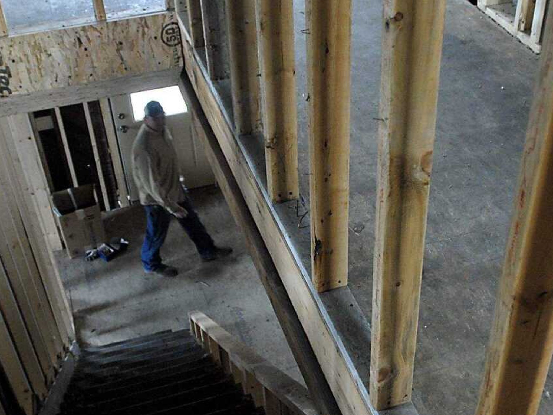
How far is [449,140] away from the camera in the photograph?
309cm

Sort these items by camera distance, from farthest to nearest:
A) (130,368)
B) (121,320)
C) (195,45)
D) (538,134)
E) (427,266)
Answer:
1. (121,320)
2. (130,368)
3. (195,45)
4. (427,266)
5. (538,134)

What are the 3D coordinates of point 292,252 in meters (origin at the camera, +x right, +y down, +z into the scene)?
(0.06, 0.17, 2.64)

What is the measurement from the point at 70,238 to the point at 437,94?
21.9 ft

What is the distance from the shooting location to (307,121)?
2.48 metres

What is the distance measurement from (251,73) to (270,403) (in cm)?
175

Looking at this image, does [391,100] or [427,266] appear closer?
[391,100]

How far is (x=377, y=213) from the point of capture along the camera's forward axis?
158 centimetres

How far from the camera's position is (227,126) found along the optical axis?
3.54 metres

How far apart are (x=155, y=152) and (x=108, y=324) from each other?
1969mm

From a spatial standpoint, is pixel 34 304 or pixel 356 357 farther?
pixel 34 304

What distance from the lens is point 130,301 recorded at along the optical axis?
7002mm

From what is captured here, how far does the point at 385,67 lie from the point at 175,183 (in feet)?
15.9

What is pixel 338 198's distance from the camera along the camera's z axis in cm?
207

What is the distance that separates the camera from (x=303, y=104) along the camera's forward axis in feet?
11.2

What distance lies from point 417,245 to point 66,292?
6.15 m

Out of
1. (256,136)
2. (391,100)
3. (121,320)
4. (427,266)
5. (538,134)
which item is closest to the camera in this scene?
(538,134)

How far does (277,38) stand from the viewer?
2.32m

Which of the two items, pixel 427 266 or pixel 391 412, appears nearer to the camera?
pixel 391 412

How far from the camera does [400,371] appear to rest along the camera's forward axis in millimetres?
1871

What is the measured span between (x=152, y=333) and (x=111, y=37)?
3050 millimetres

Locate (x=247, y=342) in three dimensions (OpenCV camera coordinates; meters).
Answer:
(-0.25, 1.19, 6.09)

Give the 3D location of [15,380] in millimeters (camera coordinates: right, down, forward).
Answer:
(-1663, 1112, 4509)
